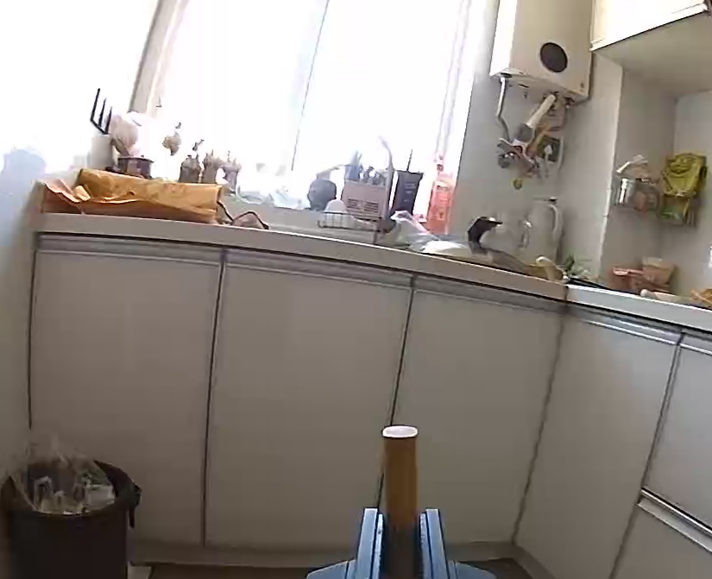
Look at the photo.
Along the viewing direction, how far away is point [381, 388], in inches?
About 46.3 in
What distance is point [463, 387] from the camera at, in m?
About 1.224 m
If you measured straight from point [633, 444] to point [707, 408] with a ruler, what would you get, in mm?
About 209 mm
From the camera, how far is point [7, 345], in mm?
About 858 mm
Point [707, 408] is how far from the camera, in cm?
About 79.5 cm
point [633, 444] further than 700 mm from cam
Yes
